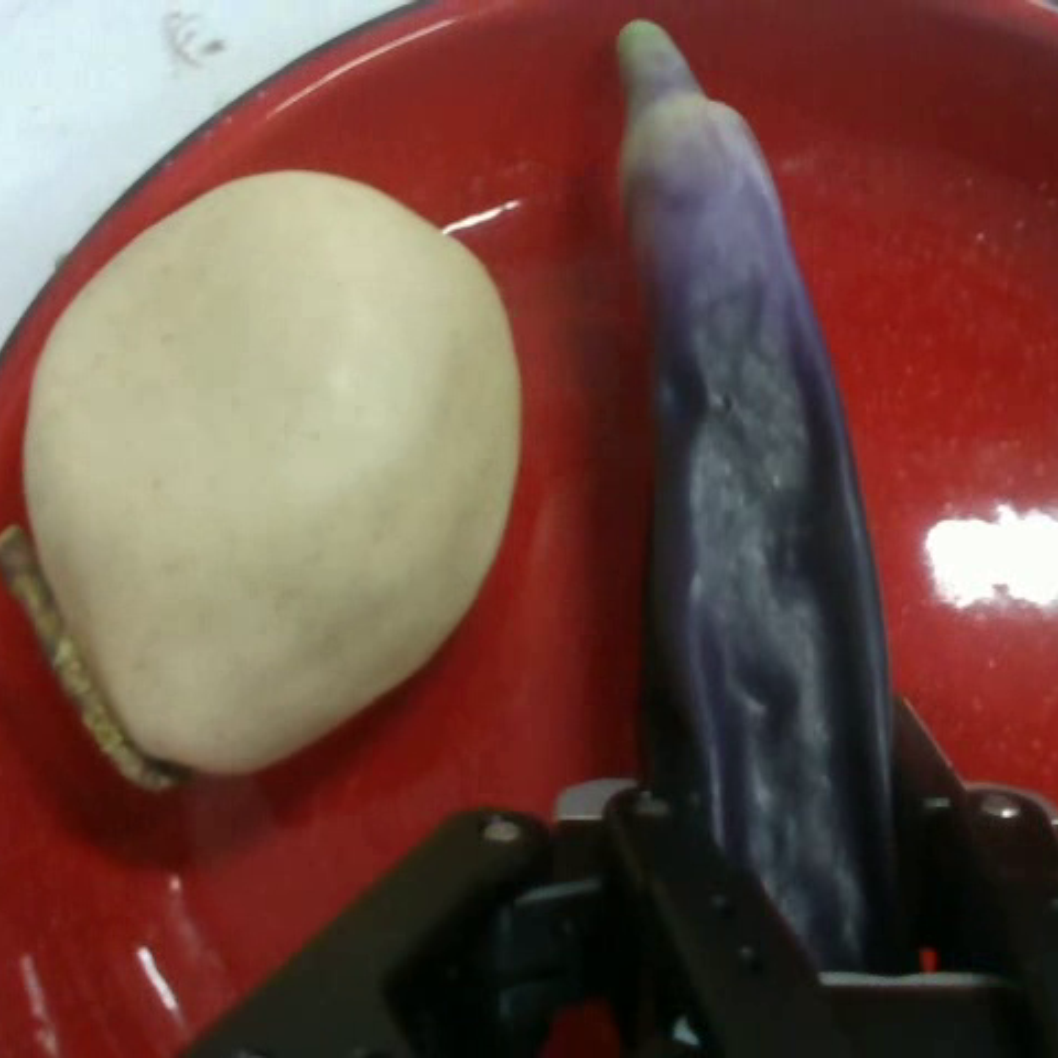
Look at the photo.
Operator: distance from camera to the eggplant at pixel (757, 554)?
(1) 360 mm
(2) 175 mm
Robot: (2) 175 mm
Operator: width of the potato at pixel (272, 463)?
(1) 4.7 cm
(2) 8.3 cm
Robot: (2) 8.3 cm
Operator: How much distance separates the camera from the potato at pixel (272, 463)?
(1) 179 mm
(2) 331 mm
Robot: (1) 179 mm
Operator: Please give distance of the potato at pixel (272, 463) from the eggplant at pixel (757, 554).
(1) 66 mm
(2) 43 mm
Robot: (1) 66 mm
